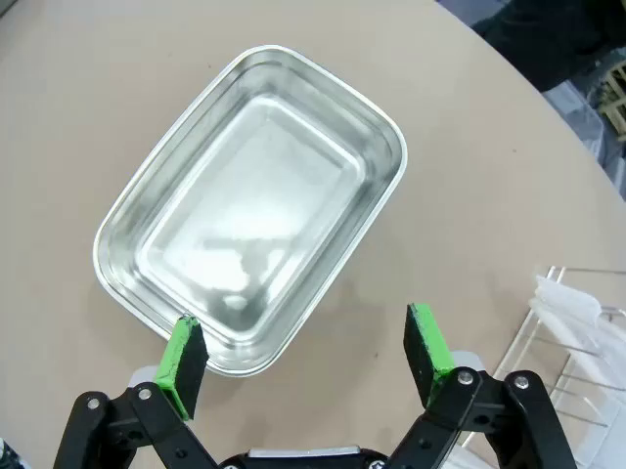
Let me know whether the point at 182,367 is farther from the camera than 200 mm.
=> Nope.
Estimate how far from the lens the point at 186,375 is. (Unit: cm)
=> 11
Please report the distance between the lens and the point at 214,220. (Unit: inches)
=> 10
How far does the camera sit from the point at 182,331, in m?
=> 0.12
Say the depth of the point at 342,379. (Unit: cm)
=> 25
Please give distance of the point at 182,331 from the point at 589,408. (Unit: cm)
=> 44
